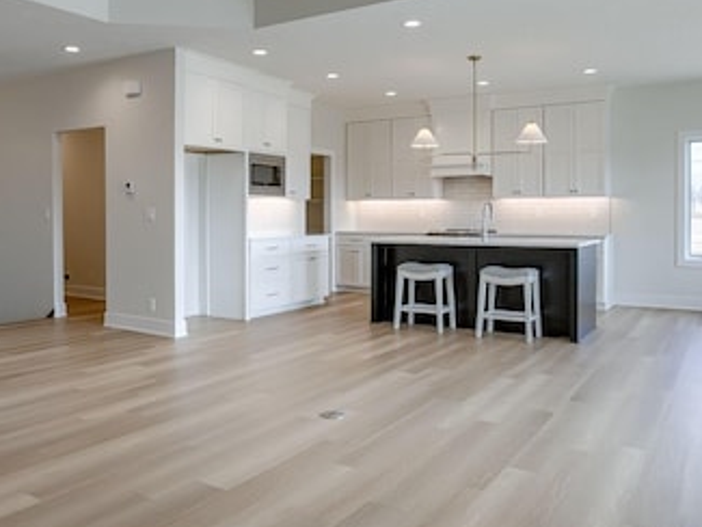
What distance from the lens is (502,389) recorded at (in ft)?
14.6

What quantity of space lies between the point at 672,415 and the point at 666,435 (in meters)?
0.39

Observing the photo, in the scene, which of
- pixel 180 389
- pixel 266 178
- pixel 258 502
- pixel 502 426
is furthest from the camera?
pixel 266 178

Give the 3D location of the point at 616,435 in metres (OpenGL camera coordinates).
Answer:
(1.40, -0.90, -3.58)

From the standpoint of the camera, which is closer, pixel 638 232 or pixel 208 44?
pixel 208 44

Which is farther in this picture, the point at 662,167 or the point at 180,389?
the point at 662,167

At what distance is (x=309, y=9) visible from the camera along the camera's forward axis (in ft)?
17.1

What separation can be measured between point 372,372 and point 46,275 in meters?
4.60

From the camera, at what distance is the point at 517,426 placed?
3705 millimetres

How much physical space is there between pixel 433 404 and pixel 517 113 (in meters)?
5.57

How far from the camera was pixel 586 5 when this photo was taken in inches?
197

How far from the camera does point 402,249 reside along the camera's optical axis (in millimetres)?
7133

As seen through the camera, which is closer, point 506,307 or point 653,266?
point 506,307

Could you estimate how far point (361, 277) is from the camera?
32.9 feet

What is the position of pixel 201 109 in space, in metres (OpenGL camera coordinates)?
(-1.55, 1.61, -6.64)

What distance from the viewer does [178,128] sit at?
632 centimetres

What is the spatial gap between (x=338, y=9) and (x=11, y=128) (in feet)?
15.9

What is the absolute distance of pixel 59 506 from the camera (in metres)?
2.66

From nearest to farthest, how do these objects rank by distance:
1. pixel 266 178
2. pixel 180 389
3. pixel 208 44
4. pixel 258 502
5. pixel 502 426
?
pixel 258 502 < pixel 502 426 < pixel 180 389 < pixel 208 44 < pixel 266 178

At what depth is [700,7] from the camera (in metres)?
5.11

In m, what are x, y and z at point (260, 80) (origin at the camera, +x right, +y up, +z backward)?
(-1.07, 2.13, -7.46)

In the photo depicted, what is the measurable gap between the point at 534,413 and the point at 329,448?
4.33ft

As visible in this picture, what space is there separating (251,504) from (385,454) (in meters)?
0.80
